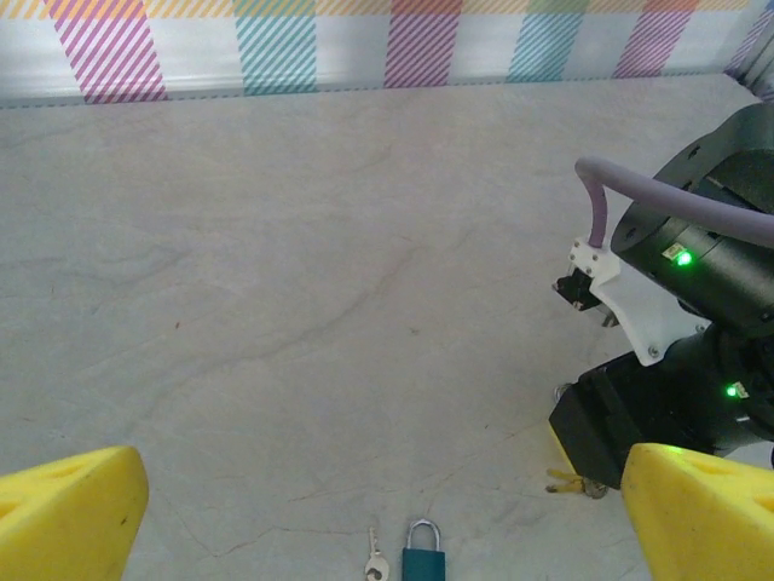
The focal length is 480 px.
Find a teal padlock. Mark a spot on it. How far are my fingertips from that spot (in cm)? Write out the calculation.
Where the fingertips would meet: pixel (384, 472), depth ~ 9.3 cm
Teal padlock: pixel (420, 559), depth ~ 26.6 cm
Ahead = object depth - fingertip depth = 26.6 - 9.3 = 17.3 cm
Right of the fingertips ~ 2.2 cm
Down from the fingertips ~ 11.6 cm
Straight-line distance = sqrt(ahead**2 + right**2 + down**2) = sqrt(17.3**2 + 2.2**2 + 11.6**2) = 20.9 cm
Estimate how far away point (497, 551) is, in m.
0.282
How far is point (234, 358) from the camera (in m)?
0.344
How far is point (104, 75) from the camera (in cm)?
51.4
